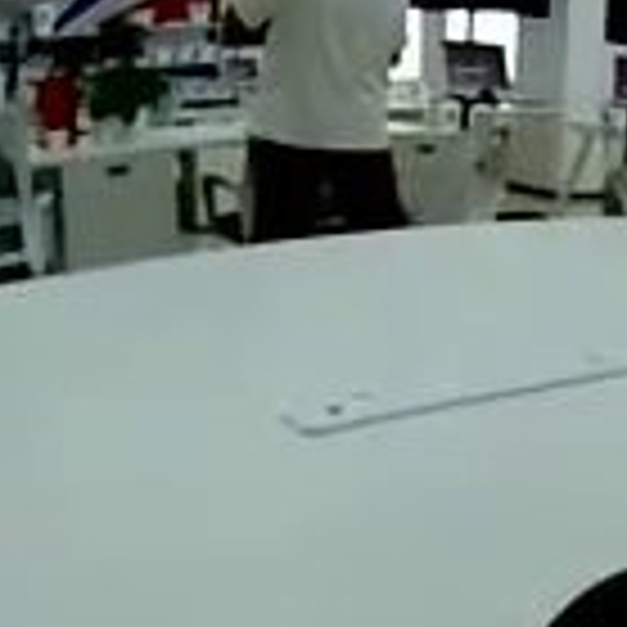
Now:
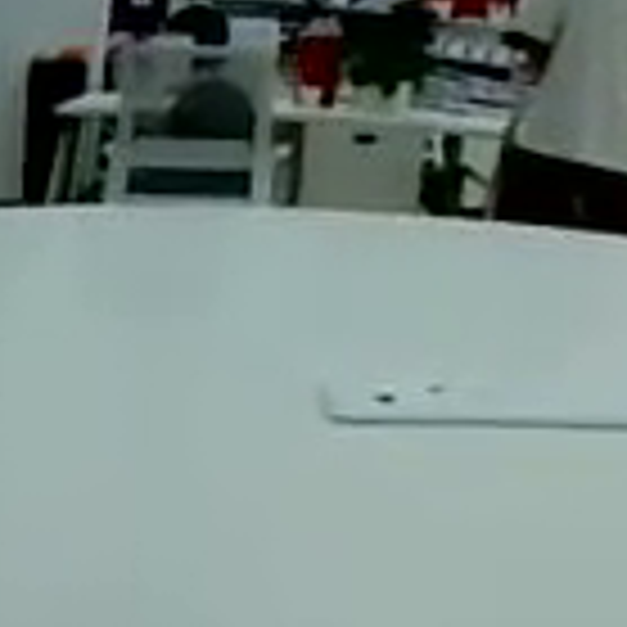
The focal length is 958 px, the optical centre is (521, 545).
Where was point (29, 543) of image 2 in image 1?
[171, 560]
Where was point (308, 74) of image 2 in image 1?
[50, 117]
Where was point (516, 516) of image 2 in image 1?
[473, 470]
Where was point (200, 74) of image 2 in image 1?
out of view
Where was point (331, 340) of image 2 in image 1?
[263, 373]
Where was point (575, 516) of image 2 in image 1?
[509, 461]
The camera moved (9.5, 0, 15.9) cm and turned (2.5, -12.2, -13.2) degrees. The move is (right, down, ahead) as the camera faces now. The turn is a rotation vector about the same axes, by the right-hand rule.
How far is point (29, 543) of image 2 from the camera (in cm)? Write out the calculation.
In image 1: (171, 560)
Lens distortion: too large to triangulate
Depth by eye ≈ 29.1 cm
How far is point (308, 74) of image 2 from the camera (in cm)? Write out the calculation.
In image 1: (50, 117)
Lens distortion: too large to triangulate
Depth by eye ≈ 331.8 cm
